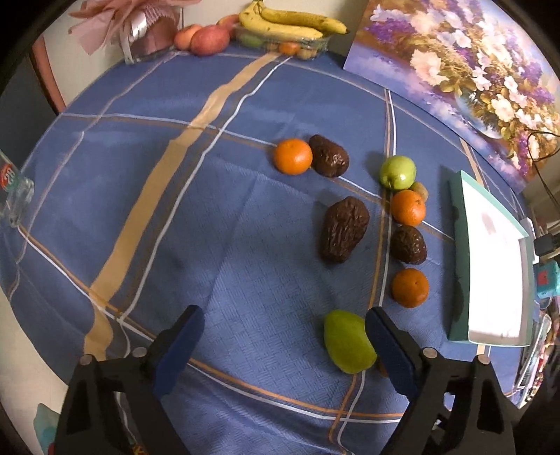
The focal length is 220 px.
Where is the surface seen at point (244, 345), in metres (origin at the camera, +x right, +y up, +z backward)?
(-0.028, -0.073, -0.145)

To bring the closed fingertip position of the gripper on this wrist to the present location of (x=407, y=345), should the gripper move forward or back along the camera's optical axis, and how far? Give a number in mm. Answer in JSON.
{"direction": "back", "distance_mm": 60}

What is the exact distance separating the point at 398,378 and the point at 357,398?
108mm

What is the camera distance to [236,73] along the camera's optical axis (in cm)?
24.3

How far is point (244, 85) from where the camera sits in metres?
0.23

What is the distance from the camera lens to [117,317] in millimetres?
130

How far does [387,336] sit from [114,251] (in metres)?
0.21

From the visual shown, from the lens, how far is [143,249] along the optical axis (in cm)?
15.4

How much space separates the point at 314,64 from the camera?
0.28 metres

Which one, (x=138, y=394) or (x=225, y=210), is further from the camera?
(x=225, y=210)

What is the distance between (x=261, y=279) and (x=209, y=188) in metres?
0.09

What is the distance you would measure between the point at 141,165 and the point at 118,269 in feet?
0.36

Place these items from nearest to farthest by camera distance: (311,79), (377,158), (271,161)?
1. (271,161)
2. (377,158)
3. (311,79)

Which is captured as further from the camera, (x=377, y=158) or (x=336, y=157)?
(x=377, y=158)

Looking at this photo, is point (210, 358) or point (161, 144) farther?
point (161, 144)

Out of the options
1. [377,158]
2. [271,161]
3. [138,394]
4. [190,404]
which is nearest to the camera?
[138,394]

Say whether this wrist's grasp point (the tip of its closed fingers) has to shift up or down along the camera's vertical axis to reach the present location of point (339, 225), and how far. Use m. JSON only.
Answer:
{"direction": "up", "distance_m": 0.050}

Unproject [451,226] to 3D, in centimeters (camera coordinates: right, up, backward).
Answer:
(21.8, 2.6, -21.5)

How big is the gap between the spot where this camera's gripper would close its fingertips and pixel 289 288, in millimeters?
34

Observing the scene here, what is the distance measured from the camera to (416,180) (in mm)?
224

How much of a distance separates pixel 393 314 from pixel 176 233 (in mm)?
202

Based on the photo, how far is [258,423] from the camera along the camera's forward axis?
12.3 cm

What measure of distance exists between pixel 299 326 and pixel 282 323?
1.3 cm

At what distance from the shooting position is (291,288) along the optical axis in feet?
0.54

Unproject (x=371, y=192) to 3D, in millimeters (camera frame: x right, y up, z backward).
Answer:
(92, 56, -205)

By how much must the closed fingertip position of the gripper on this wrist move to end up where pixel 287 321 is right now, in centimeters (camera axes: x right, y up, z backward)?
(0.3, -2.2, -2.5)

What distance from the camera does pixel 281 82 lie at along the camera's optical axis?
0.24 metres
